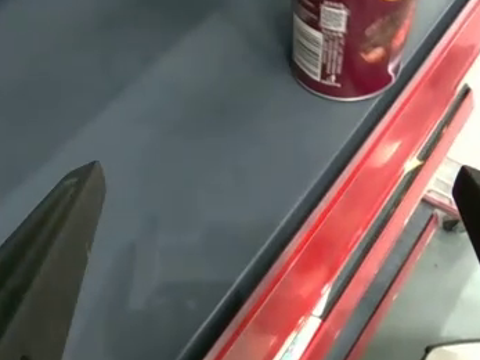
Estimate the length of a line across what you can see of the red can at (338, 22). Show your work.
Real size ≈ 5.9 cm
Endpoints: (293, 22), (410, 22)
Size in the image = 410 − 293 = 117 px
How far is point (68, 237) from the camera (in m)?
0.097
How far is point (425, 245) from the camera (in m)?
1.121
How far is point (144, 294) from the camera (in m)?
0.208
